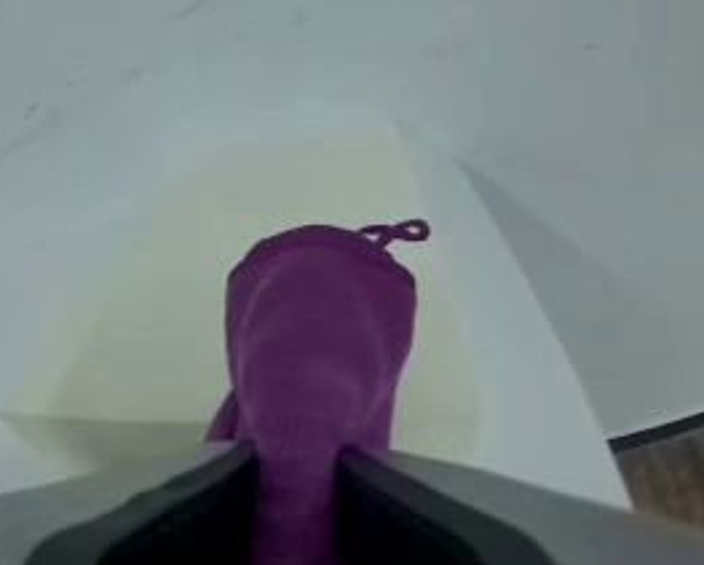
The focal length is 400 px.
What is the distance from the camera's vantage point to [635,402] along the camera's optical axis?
0.74m

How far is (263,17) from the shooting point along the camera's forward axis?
0.33 m

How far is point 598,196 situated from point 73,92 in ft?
2.04

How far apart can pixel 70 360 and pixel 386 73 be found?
36.0cm

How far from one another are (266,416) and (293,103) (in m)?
0.35

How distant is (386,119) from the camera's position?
396mm

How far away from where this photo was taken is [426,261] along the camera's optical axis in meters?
0.22

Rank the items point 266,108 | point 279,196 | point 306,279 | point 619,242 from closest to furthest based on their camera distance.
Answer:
1. point 306,279
2. point 279,196
3. point 266,108
4. point 619,242

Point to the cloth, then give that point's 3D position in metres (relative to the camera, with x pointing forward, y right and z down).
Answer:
[314,349], at (0.110, -0.010, 0.018)

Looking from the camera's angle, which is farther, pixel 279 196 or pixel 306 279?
pixel 279 196

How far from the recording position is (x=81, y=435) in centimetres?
17.7

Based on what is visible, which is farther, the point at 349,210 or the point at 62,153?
the point at 62,153

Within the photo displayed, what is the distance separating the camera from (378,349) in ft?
0.40

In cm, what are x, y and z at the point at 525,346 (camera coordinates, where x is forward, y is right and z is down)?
(23.9, 10.4, 3.9)

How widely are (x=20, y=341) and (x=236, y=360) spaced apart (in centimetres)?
35.8

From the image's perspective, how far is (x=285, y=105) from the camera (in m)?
0.38

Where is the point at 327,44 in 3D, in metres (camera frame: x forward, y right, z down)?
(0.345, -0.017, -0.225)

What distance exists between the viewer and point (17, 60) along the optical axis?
0.32m
